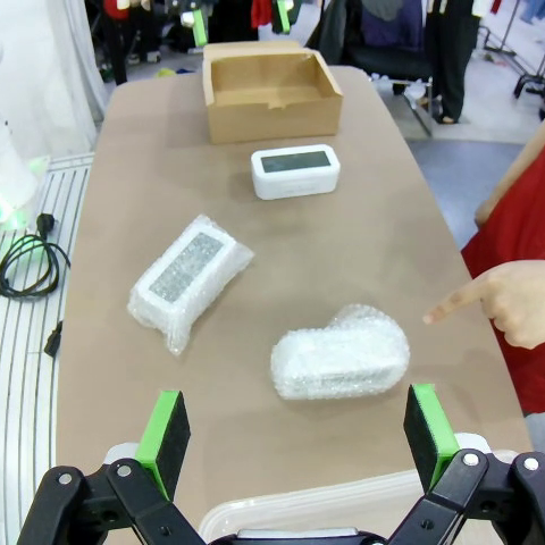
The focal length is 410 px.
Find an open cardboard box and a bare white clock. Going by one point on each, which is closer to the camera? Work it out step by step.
Open cardboard box: at (269, 90), depth ~ 82.7 cm
Bare white clock: at (295, 170), depth ~ 62.7 cm
Depths: 62.7 < 82.7
Closer to the camera: bare white clock
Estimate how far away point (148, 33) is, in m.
2.400
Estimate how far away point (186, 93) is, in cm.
82.1
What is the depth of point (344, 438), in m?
0.453
